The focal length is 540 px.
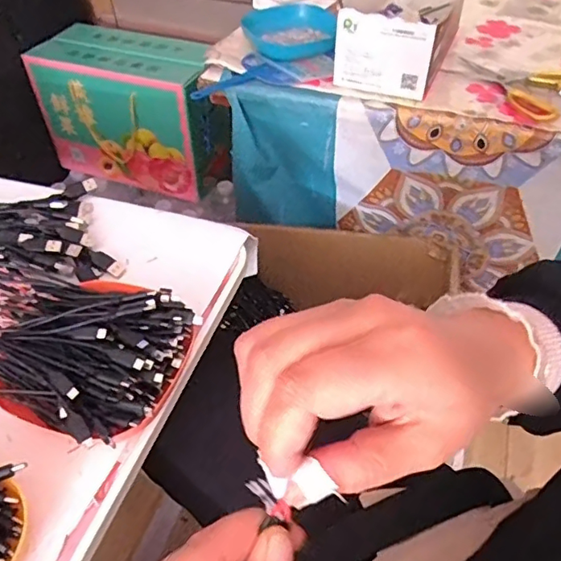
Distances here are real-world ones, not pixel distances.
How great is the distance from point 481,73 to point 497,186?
157 millimetres

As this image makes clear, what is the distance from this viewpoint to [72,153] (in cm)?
106.2

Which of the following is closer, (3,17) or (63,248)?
(63,248)

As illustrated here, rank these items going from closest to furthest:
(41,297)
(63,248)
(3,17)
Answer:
(41,297) < (63,248) < (3,17)

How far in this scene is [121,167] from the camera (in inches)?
40.58

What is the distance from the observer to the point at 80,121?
0.987 meters

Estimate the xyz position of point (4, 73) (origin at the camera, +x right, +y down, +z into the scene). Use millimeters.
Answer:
(-488, -366, 952)

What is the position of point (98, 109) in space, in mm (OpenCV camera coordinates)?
(-321, -302, 949)

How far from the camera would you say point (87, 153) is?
1.046 m

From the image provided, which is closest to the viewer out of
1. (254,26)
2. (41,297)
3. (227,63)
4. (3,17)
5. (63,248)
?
(41,297)

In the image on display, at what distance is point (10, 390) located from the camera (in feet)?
1.270

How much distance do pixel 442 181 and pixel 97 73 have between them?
0.583m

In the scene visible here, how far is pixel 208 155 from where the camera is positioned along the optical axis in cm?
103.5

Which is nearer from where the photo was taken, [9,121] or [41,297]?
[41,297]

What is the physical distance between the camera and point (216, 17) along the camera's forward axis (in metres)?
0.939

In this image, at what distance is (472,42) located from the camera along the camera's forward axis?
30.91 inches

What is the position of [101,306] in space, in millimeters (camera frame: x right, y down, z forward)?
(-136, 20, 409)

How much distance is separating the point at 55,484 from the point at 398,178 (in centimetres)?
55.7

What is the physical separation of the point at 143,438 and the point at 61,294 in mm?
135

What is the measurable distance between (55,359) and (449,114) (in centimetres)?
53.2

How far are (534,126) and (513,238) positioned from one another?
0.165m

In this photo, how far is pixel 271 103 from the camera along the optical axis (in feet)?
2.352

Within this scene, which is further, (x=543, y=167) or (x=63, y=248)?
(x=543, y=167)
